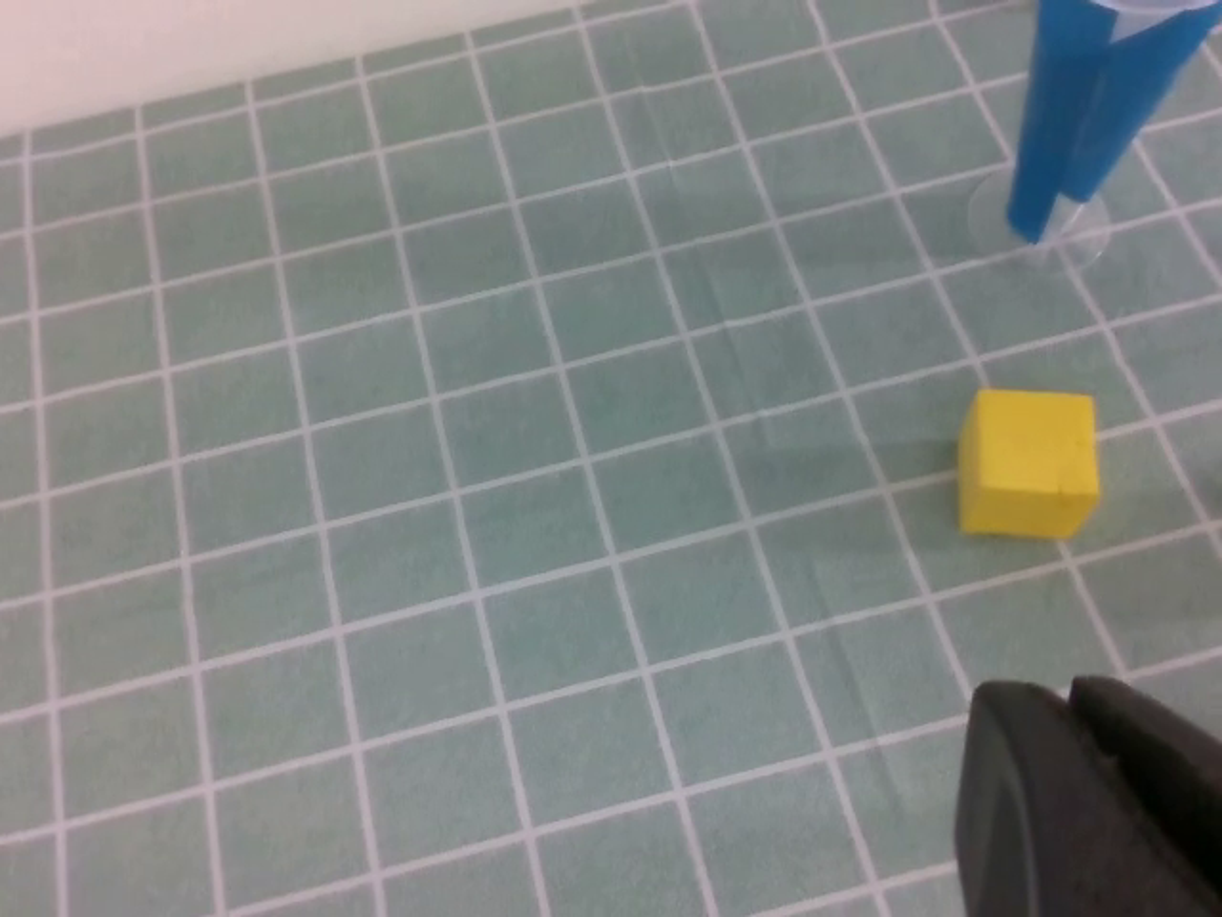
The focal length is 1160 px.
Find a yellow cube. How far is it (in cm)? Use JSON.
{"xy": [1030, 465], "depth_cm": 37.5}
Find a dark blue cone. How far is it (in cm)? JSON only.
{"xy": [1087, 106], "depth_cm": 37.4}
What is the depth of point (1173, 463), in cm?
41.3
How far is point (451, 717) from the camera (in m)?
0.390
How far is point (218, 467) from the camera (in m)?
0.440
